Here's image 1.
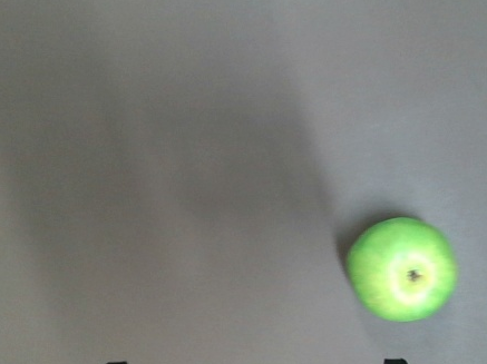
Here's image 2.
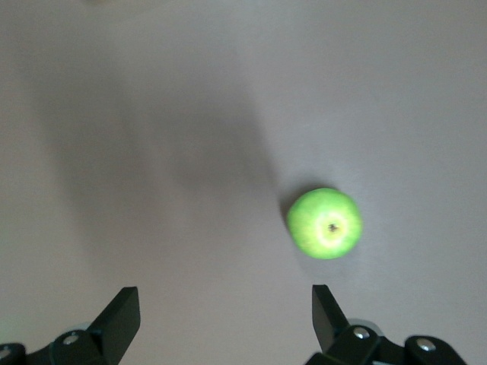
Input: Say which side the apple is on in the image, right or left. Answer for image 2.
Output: right
